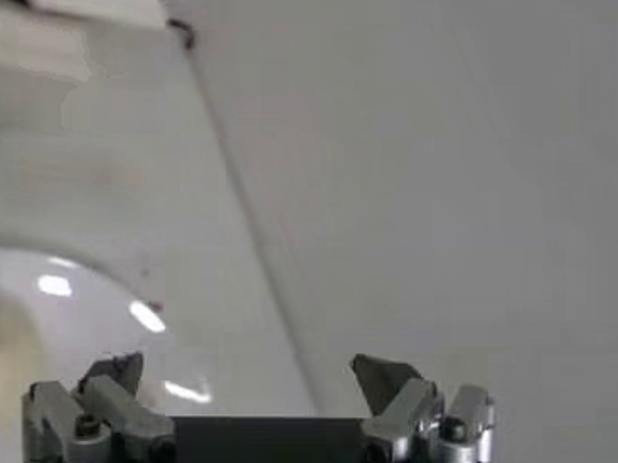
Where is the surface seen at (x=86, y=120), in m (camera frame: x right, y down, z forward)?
(-0.190, -0.095, 0.448)

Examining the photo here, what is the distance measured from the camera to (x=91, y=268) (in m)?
0.38

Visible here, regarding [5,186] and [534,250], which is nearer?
[5,186]

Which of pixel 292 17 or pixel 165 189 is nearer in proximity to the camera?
pixel 165 189

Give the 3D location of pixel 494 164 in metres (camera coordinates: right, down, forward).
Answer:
(0.140, -0.052, 0.452)

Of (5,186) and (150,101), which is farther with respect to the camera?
(150,101)

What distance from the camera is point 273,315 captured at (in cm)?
52.2

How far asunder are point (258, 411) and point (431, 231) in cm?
21.4

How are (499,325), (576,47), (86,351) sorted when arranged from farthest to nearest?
(499,325) > (576,47) > (86,351)

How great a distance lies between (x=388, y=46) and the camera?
502mm

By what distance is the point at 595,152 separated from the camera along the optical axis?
0.41m

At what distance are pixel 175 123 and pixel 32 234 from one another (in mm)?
196

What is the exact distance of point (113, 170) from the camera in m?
0.45

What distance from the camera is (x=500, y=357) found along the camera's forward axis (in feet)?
1.53

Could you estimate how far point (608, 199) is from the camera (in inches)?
15.94

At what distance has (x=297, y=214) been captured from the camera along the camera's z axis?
58.1cm

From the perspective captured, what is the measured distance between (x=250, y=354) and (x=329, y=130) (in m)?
0.23

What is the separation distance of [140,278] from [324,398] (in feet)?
0.71

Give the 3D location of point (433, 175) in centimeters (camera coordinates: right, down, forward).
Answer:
(10.2, -4.7, 48.6)

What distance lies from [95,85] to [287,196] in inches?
8.77

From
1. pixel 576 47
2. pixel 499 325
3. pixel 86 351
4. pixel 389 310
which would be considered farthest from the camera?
pixel 389 310

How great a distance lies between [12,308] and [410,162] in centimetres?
34.2

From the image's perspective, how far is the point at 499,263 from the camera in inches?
18.00
